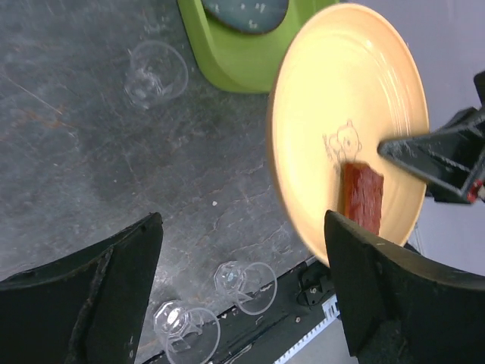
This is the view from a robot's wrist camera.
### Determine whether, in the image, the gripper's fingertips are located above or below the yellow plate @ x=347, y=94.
below

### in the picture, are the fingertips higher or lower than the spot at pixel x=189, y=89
lower

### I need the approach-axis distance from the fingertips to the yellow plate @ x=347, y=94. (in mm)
approximately 135mm

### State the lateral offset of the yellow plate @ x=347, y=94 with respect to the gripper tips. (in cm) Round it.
9cm right

